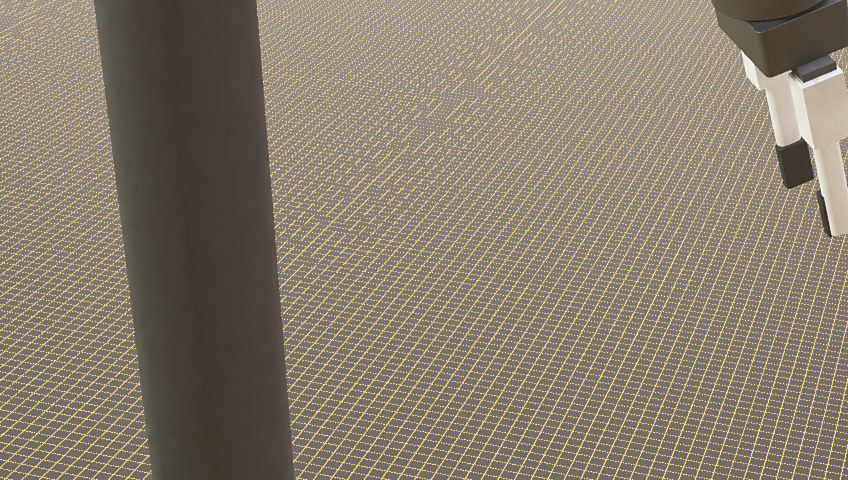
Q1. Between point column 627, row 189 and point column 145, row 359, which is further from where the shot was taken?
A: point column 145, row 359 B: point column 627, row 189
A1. B

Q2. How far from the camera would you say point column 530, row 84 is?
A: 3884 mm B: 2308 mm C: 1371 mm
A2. B

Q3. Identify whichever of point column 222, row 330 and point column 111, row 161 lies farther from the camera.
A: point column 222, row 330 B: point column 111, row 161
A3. B

